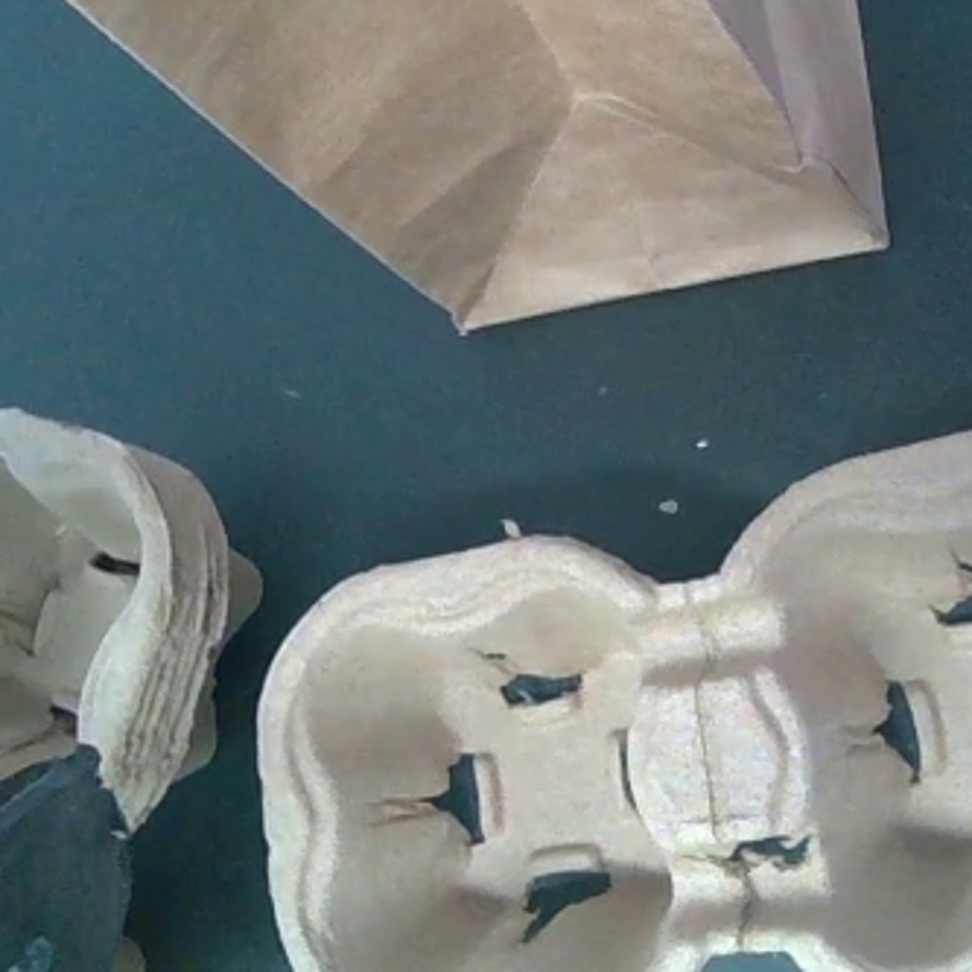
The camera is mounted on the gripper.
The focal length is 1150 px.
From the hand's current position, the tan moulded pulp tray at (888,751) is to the right.
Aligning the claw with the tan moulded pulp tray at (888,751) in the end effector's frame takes 2.1 inches right and 3.8 inches down.
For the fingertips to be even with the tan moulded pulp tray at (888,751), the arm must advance 4.6 inches.
